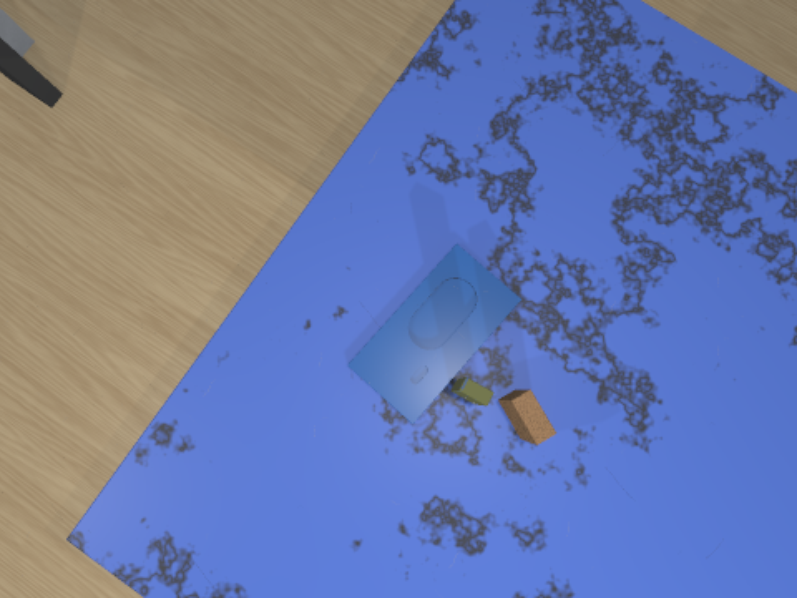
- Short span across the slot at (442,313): 5.3 cm
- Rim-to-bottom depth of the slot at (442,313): 0.7 cm
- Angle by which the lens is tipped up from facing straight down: 9°
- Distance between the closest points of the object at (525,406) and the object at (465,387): 2.2 cm
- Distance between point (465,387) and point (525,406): 6.9 cm
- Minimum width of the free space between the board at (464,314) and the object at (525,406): 5.8 cm
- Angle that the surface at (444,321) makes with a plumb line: 90°
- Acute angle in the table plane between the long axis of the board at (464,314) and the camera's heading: 41°
